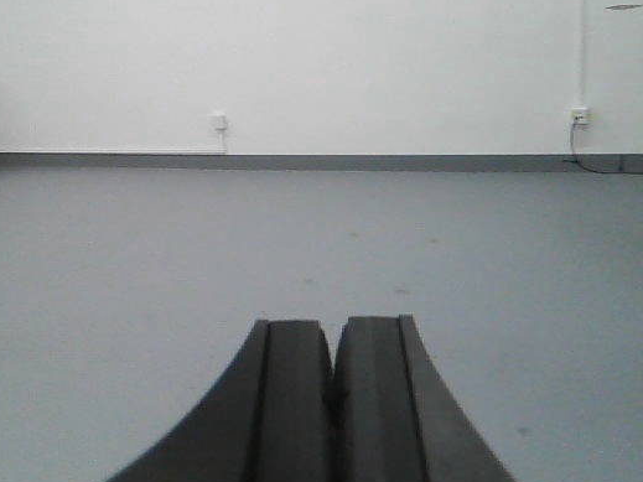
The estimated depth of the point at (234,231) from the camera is 2.8 m.
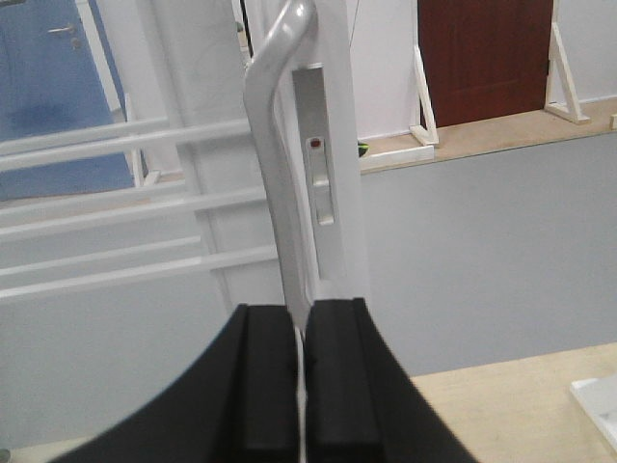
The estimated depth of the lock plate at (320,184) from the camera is 0.5 m.
